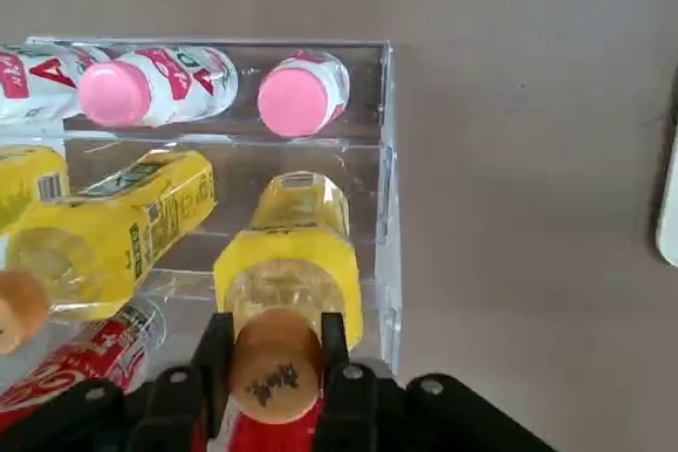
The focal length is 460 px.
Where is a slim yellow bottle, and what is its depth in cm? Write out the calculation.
Position in the image: (86, 247)
Opposite edges: (40, 207), (133, 294)
Apparent size = sqrt((133 - 40)^2 + (294 - 207)^2) = 127 px
Real size ≈ 6.5 cm
Distance from the camera = focal length * real size / apparent size = 460 * 6.5 / 127 = 23.5 cm
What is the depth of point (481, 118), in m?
0.442
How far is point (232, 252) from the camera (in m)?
0.182
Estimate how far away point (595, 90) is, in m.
0.425
